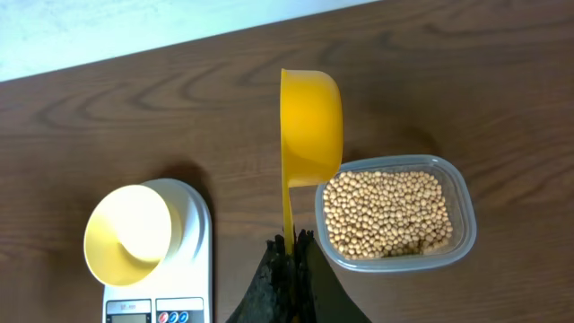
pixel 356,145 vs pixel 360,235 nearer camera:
Pixel 360,235
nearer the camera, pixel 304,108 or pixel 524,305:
Pixel 304,108
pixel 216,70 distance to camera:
497 mm
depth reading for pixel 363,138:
415 mm
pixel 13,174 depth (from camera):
511 mm
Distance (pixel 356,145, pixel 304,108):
322 mm
